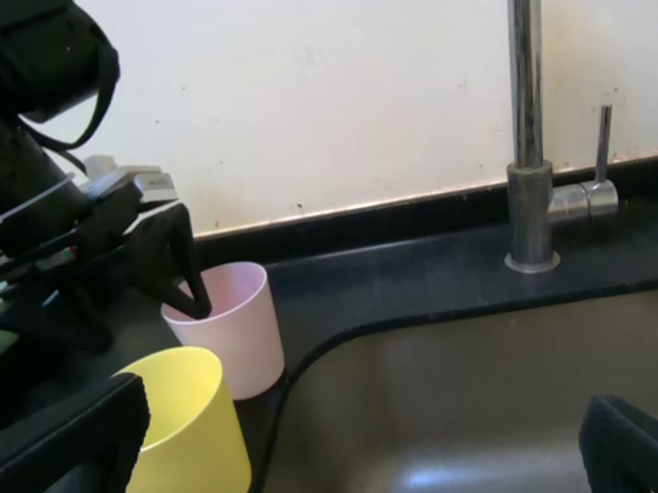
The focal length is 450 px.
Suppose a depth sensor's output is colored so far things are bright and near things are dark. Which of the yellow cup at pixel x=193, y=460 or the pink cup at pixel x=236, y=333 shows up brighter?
the pink cup
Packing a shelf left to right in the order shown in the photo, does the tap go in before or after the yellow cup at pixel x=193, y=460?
after
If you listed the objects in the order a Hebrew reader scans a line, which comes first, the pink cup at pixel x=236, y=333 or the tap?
the tap
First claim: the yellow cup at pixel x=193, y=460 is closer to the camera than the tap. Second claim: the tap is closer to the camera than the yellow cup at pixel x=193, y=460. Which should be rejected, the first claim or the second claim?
the second claim
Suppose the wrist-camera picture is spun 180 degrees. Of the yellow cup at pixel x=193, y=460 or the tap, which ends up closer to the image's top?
the yellow cup
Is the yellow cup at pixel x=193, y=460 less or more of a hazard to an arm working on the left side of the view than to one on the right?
more
